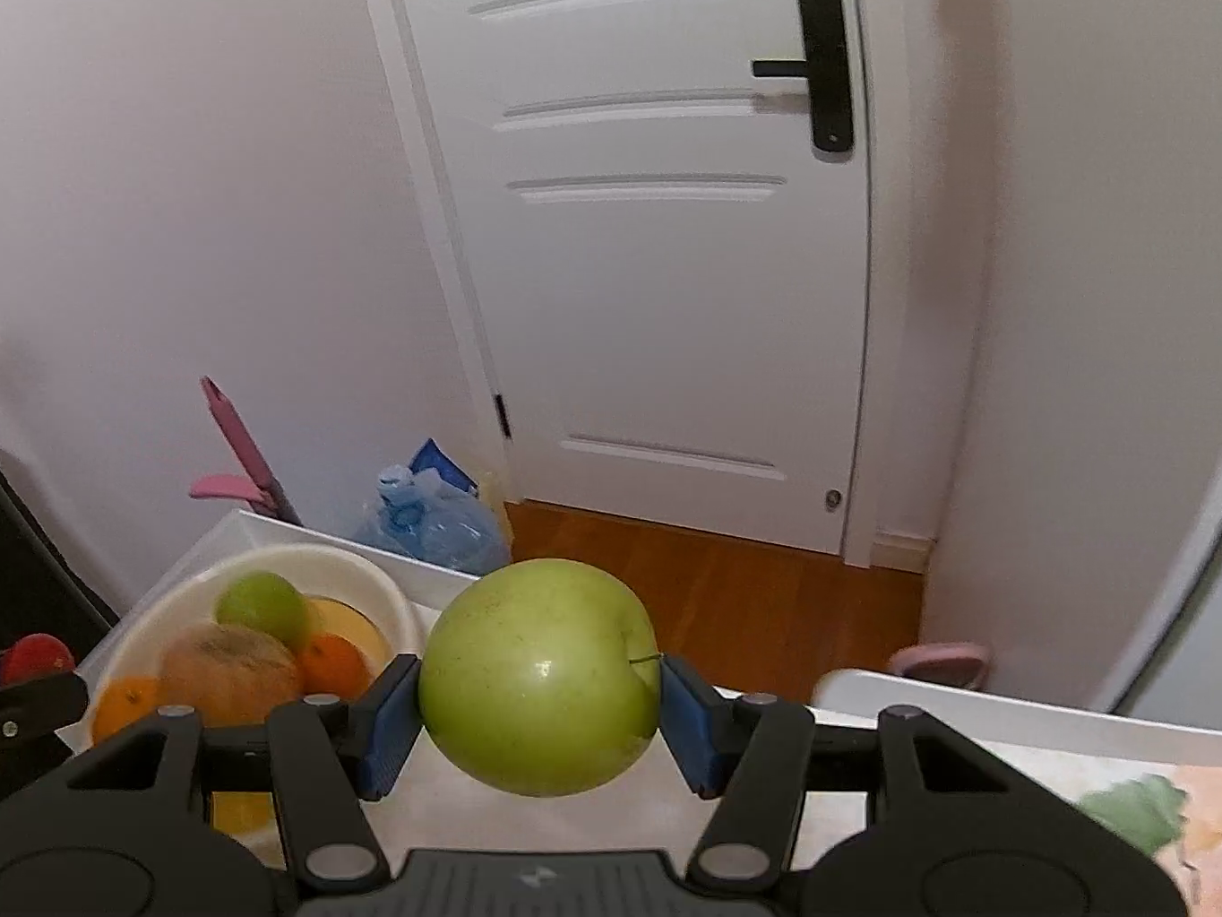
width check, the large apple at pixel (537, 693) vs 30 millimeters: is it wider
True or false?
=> True.
